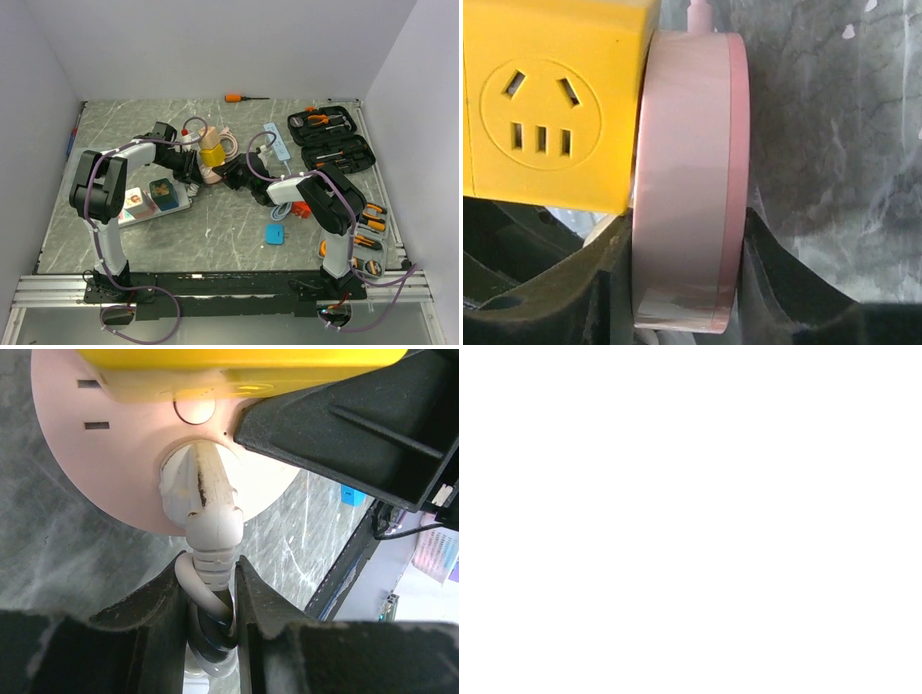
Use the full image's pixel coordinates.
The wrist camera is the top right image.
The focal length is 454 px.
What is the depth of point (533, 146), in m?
0.114
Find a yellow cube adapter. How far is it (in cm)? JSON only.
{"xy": [540, 109], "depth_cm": 11.1}
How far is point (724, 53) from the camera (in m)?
0.120
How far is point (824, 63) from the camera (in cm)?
14.1
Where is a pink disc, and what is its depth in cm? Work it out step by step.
Location: (686, 140)
Edges: (635, 176), (747, 186)
Size in the image = sqrt((747 - 635)^2 + (186 - 176)^2) = 112 px
Actual size: about 2.8 cm
Depth = focal length * actual size / size in the image = 454 * 2.8 / 112 = 11.3 cm
